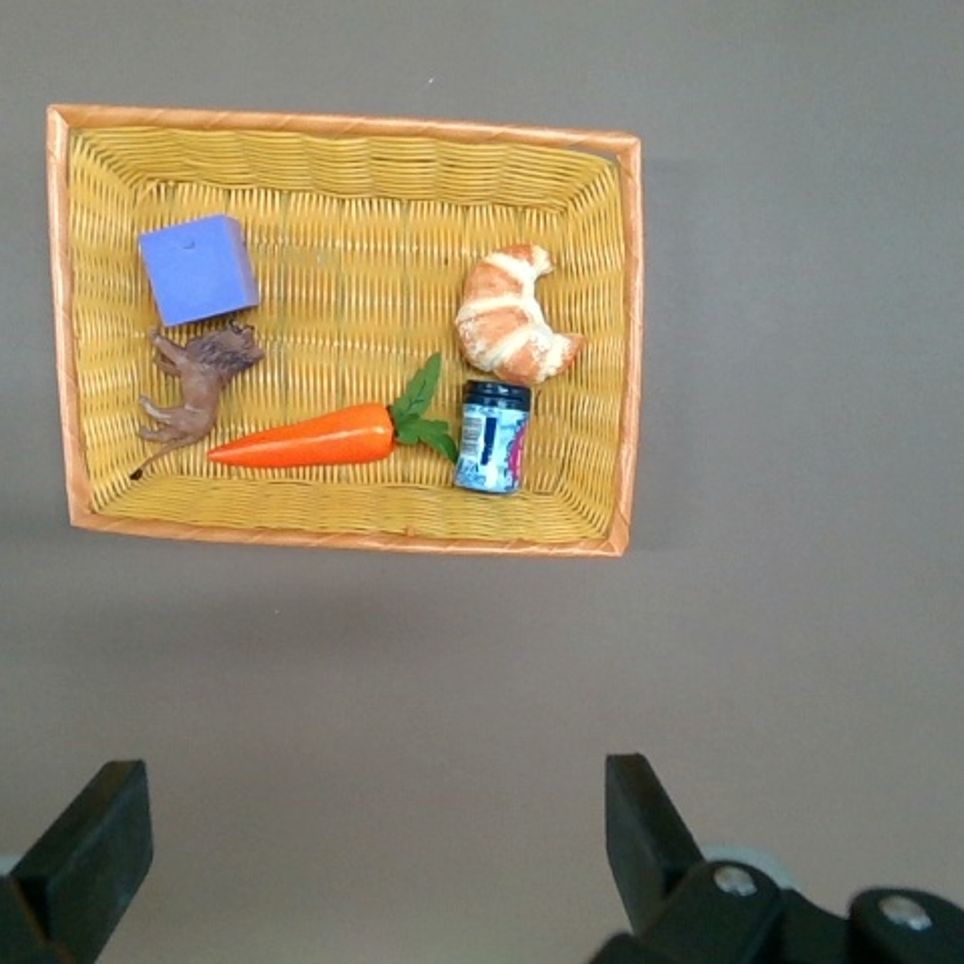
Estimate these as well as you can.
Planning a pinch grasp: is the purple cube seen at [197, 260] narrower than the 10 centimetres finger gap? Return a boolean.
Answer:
True
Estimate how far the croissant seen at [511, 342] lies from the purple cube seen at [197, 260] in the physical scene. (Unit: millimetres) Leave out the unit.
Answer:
221
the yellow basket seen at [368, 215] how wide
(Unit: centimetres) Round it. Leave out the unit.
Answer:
40
